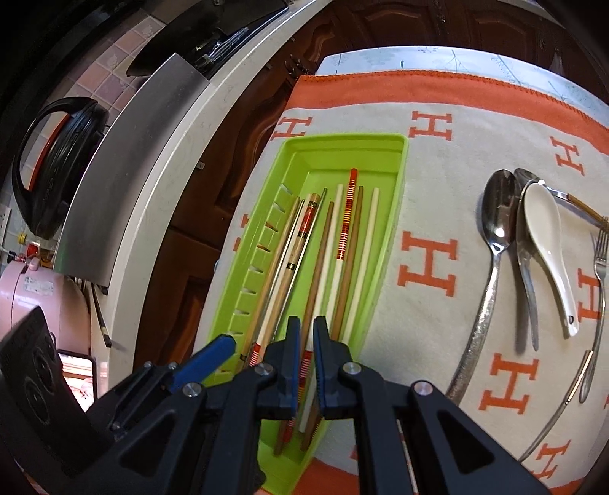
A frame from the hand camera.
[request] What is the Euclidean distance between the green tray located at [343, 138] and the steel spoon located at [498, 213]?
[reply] 13.9 cm
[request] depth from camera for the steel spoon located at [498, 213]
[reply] 12.5 cm
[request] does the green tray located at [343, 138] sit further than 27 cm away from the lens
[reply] no
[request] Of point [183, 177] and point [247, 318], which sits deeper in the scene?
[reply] point [183, 177]
